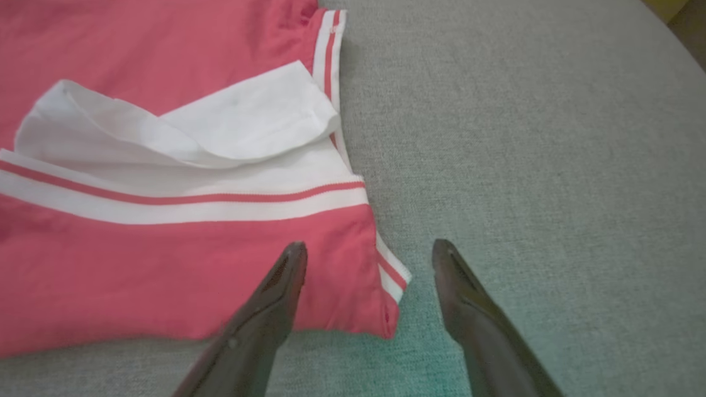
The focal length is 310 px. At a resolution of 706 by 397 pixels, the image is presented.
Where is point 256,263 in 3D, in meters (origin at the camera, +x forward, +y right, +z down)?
(0.121, -0.038, 0.026)

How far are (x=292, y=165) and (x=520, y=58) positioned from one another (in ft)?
0.534

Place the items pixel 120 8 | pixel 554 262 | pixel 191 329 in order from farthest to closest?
pixel 120 8 > pixel 554 262 > pixel 191 329

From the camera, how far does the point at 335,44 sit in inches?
6.99

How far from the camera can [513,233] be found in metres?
0.140

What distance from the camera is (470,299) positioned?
0.253ft

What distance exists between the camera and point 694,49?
42.1 cm

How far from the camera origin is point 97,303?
11.2 cm

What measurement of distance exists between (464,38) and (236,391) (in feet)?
0.735

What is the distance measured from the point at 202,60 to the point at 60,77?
78mm

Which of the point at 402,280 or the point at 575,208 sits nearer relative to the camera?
the point at 402,280

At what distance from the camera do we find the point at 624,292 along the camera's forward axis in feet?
0.425

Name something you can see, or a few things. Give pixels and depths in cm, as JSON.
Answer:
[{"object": "shirt", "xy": [117, 276], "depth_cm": 11.7}]

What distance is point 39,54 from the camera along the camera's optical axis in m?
0.185

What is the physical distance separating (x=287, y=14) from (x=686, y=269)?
9.90 inches

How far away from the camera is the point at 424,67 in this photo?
18.8 centimetres

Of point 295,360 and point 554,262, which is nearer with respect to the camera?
point 295,360

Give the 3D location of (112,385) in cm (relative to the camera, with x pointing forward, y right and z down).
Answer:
(10.9, -8.9, 6.9)
